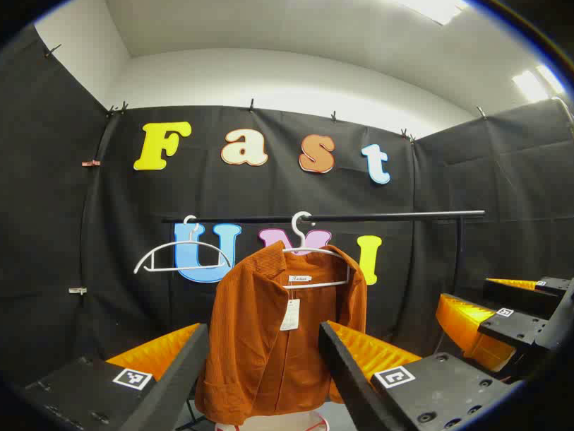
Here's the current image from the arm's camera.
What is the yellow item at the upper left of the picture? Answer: A letter F
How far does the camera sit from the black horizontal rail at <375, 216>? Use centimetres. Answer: around 46.7 cm
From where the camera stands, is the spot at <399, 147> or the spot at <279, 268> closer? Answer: the spot at <279, 268>
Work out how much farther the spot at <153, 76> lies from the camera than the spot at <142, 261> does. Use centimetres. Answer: around 70.6 cm
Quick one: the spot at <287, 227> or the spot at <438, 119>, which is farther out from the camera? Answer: the spot at <438, 119>
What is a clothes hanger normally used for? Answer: A clothes hanger is normally used for hanging garments to store them and help keep them free of creases.
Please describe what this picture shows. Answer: The picture shows a rust-coloured garment on a white hanger suspended from a rail, with colourful letters on a black backdrop behind it and robotic gripper fingers in the foreground.
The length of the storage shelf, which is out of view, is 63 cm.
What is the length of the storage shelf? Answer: The length of the storage shelf is 63 cm.
